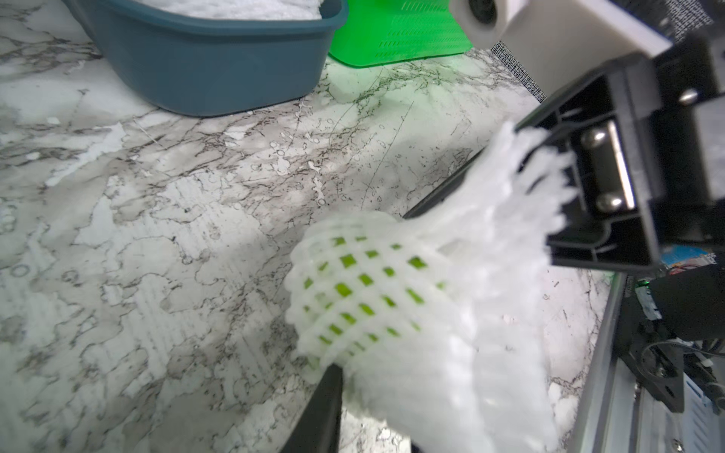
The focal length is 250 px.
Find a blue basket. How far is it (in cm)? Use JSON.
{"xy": [200, 67], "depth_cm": 13.7}
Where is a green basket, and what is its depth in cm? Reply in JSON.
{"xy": [391, 30], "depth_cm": 24.0}
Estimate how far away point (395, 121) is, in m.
0.258
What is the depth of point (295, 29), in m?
0.151
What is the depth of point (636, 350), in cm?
23.3
